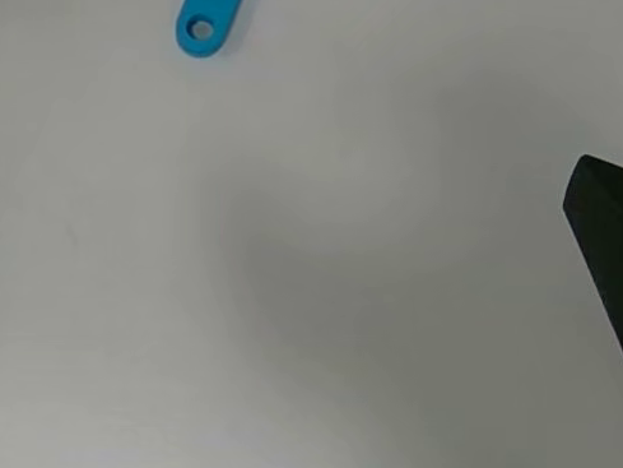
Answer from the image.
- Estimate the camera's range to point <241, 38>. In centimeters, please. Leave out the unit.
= 29.8
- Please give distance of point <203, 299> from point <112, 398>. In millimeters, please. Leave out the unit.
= 45
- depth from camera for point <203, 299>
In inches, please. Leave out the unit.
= 11.1
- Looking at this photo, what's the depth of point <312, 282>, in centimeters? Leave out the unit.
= 28.4
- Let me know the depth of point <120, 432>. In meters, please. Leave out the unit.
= 0.273
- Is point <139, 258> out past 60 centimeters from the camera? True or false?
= False.
